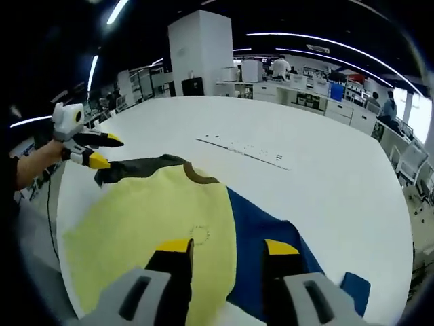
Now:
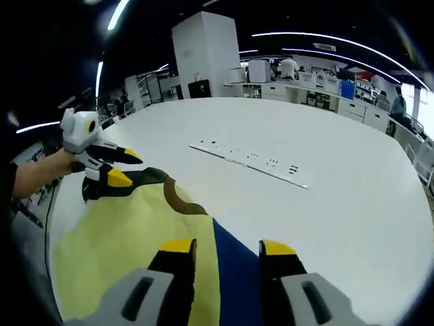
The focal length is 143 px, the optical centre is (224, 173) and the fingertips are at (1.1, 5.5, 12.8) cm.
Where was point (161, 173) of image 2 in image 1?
[177, 158]
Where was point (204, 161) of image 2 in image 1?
[211, 150]
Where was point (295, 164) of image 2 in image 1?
[280, 154]
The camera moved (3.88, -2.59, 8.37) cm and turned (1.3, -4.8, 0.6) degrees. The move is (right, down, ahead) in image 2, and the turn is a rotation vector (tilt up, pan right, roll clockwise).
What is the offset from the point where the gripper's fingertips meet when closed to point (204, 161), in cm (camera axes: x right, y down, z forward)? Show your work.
Match in image 1: (211, 150)
Lens distortion: small
With the camera's turn undone = (211, 150) rotated by (-1.3, 4.8, -0.6) degrees = (223, 153)
Disparity in x = 223 - 204 = 19 px
Pixels from centre = 223 - 224 = -1 px
Depth = (focal length * move right - pixels from centre * move ahead) / disparity = (143 * 3.88 - (-1) * 8.37) / 19 = (554.84 - (-8.37)) / 19 = 563.21 / 19 = 29.6 cm
Right of the camera = (x - centre x) * depth / focal length = (204 - 224) * 29.6 / 143 = -4.1 cm
Down from the camera = (y - centre y) * depth / focal length = (161 - 173) * 29.6 / 143 = -2.5 cm
Offset = (right, down, depth) - fingertips = (-4.1, -2.5, 29.6) - (1.1, 5.5, 12.8) = (-5.2, -8.0, 16.8) cm
Would closing now pinch that exact spot? no
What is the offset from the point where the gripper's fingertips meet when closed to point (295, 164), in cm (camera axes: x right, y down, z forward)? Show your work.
Match in image 1: (280, 154)
Lens distortion: small
With the camera's turn undone = (280, 154) rotated by (-1.3, 4.8, -0.6) degrees = (294, 156)
Disparity in y = 156 - 164 = -8 px, too small to triangulate
Depth: about 24.8 cm
Right of the camera: about 13.5 cm
Down from the camera: about -1.7 cm
Offset = (right, down, depth) - fingertips = (13.5, -1.7, 24.8) - (1.1, 5.5, 12.8) = (12.4, -7.2, 12.0) cm
Would closing now pinch that exact spot? no
